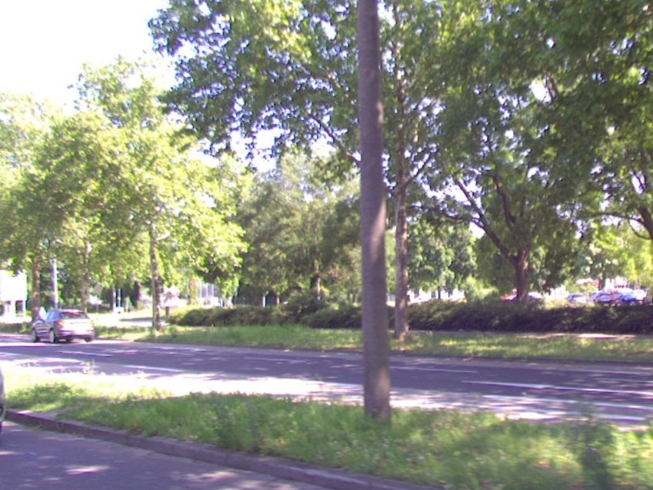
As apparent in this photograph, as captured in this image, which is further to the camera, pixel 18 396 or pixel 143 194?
pixel 143 194

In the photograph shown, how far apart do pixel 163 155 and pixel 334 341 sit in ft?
54.5

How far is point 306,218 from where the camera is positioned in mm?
51258

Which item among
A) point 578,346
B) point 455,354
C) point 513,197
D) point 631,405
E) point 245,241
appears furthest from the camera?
point 245,241

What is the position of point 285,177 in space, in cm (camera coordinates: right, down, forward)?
(-232, -398, 4826)

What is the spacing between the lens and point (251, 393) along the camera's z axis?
360 inches

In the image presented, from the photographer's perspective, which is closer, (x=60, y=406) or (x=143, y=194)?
(x=60, y=406)

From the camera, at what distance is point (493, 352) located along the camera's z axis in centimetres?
2102

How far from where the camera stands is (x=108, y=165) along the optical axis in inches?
1623

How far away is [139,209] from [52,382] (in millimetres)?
31003

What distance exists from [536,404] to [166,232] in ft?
120

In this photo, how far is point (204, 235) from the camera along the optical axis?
4017 centimetres

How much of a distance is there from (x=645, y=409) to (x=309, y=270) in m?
39.2

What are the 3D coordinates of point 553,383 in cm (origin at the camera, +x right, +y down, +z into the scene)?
(373, 220, 1212)

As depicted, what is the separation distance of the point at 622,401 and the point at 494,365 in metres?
6.83

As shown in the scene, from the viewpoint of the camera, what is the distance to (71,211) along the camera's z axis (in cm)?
5196

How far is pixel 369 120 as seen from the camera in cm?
800

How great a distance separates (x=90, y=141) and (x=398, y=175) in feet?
58.2

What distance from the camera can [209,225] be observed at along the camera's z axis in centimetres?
3953

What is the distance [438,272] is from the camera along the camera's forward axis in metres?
70.8

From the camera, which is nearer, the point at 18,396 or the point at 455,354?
the point at 18,396

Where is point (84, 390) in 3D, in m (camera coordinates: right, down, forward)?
(-3.15, 1.89, 10.63)

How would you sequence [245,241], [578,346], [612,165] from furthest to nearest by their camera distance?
[245,241], [612,165], [578,346]
